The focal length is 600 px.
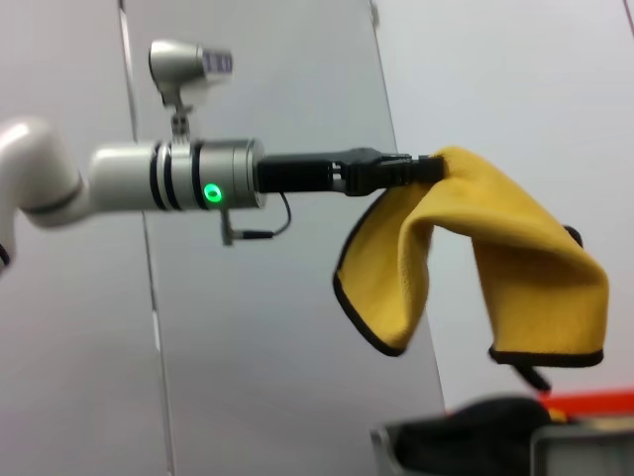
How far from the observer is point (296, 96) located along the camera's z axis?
91.9 centimetres

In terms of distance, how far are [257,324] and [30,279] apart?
11.03 inches

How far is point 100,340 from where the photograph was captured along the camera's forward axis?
2.390 feet

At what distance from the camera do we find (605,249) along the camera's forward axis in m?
0.657

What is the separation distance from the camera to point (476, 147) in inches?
32.53

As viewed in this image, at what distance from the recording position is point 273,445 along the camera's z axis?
763mm

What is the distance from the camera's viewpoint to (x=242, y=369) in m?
0.776

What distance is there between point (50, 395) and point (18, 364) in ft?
0.166

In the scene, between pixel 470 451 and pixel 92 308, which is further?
pixel 92 308

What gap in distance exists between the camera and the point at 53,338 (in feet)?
2.338

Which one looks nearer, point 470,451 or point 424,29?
point 470,451

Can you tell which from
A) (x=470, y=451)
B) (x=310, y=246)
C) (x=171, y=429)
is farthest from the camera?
(x=310, y=246)

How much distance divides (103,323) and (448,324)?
470mm

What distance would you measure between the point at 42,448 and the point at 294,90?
58.8 centimetres

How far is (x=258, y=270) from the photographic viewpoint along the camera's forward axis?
0.821 meters

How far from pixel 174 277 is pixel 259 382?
17.5 centimetres

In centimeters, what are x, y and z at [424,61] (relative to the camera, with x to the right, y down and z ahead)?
(15.5, -27.3, 92.4)

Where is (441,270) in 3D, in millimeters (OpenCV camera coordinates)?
(174, 44, 885)

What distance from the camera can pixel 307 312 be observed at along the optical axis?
2.724ft

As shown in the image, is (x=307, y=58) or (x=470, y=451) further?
(x=307, y=58)

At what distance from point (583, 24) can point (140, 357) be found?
0.654 m

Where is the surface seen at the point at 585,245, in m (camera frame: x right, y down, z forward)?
(0.295, 0.006, 0.680)

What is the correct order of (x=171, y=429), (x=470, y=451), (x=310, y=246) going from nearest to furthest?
1. (x=470, y=451)
2. (x=171, y=429)
3. (x=310, y=246)
